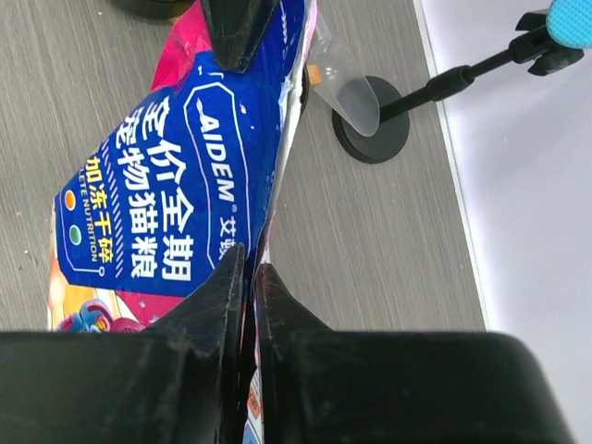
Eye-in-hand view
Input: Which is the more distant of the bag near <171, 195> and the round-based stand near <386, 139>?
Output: round-based stand
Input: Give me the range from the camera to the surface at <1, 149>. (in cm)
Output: 33.0
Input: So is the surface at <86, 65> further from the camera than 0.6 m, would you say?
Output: no
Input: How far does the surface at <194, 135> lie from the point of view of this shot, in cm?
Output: 15.5
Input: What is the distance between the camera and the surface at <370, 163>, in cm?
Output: 51.3
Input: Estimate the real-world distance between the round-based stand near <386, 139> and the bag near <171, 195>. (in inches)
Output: 15.4
